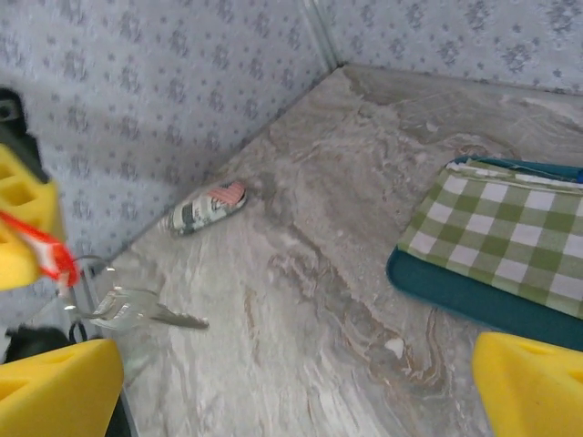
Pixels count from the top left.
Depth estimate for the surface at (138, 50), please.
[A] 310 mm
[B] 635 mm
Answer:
B
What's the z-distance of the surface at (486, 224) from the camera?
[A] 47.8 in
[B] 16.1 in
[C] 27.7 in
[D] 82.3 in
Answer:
B
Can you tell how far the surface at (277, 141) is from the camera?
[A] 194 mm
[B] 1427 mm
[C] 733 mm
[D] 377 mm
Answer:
C
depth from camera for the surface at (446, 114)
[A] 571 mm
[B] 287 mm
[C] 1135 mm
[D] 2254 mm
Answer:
A
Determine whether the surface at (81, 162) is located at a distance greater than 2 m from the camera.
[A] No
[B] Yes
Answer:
A
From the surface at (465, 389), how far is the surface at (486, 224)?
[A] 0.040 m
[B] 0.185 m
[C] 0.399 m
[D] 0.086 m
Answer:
B
